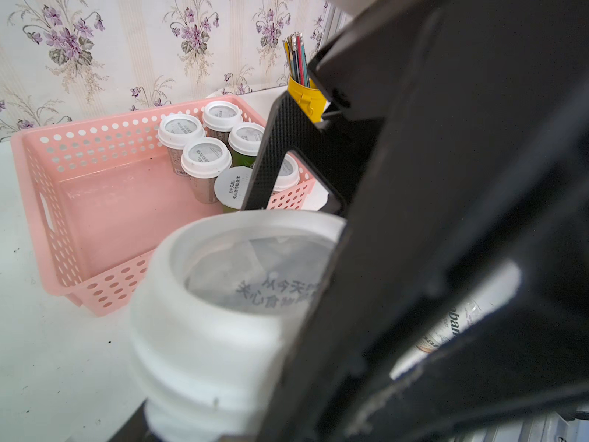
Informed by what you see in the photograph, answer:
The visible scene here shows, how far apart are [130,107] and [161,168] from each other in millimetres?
200

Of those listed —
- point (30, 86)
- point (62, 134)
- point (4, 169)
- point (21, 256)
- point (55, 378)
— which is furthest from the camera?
point (30, 86)

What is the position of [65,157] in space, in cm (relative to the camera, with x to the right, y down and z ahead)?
(-34.1, -8.8, 34.4)

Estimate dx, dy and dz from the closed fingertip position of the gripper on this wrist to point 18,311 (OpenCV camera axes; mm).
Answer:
(-298, 44, 158)

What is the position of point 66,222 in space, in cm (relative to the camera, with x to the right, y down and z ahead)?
(-31.0, 0.2, 31.6)

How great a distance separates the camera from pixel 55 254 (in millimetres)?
232

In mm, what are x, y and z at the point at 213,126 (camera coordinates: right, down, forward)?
(-139, -150, 411)

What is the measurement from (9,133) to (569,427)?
3.006 ft

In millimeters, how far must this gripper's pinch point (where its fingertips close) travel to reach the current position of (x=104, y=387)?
254

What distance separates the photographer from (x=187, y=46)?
1.688ft

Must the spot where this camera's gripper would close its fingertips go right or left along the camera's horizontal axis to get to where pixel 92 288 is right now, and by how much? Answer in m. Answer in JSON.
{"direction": "left", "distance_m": 0.184}

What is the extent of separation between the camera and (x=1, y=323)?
0.798 ft

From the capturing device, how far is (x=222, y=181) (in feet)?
1.127

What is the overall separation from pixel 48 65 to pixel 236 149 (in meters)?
0.350

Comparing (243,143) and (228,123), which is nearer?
(243,143)

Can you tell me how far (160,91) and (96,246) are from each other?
371mm

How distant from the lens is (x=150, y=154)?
1.395 feet

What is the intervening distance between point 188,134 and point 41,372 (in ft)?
1.019

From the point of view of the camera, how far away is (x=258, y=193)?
10.8 centimetres

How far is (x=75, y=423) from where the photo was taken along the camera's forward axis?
0.708 feet

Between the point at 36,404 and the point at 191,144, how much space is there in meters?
0.315

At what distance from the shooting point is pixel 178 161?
1.306ft

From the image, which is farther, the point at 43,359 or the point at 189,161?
the point at 189,161

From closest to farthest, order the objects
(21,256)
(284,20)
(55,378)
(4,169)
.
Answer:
(55,378) < (21,256) < (4,169) < (284,20)

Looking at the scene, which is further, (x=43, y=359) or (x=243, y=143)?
(x=243, y=143)

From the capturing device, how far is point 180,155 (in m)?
0.388

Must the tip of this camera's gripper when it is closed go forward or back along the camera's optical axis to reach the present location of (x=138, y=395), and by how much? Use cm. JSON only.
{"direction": "forward", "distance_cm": 14.3}
